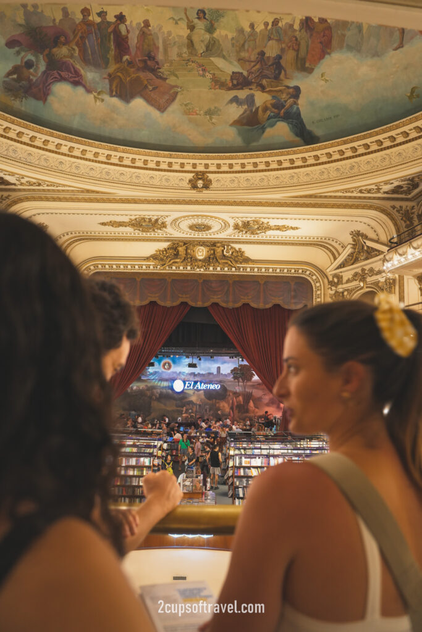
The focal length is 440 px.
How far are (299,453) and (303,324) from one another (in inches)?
364

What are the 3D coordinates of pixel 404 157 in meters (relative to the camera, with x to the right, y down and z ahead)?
(3.28, -2.70, 7.54)

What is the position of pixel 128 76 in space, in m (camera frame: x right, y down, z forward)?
(-1.52, -4.43, 8.23)

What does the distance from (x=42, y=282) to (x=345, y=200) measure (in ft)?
29.6

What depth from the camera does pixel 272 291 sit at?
41.0ft

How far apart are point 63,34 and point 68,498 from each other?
894cm

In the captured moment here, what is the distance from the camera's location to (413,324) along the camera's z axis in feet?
3.35

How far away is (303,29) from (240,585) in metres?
8.95

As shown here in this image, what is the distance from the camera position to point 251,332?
43.8 ft

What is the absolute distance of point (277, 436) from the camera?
11.6m

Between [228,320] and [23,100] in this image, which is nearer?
[23,100]

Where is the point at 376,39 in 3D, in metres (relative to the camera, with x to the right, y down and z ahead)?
(2.75, -4.61, 7.39)

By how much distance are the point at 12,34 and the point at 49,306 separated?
875 cm

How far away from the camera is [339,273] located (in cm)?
1121

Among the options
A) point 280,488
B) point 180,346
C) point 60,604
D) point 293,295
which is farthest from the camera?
point 180,346

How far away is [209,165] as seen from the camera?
8484 mm

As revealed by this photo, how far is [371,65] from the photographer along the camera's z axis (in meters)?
7.71

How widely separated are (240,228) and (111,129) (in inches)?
142

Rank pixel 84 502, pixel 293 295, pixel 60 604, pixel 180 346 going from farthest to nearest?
pixel 180 346 > pixel 293 295 > pixel 84 502 > pixel 60 604

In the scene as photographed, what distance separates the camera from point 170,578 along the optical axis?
3.82 feet

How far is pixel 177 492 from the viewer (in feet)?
4.09

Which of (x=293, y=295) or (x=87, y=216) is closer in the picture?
(x=87, y=216)

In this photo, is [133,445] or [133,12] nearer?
[133,12]
